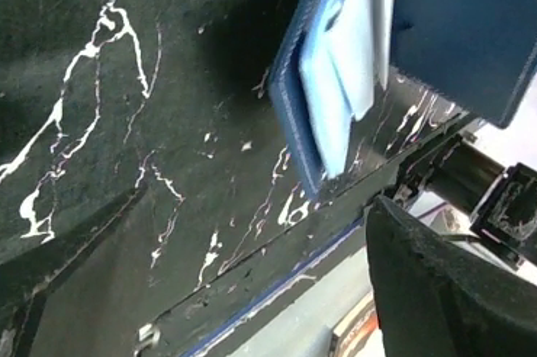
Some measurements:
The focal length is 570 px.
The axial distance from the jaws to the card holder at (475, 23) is 0.072 metres.
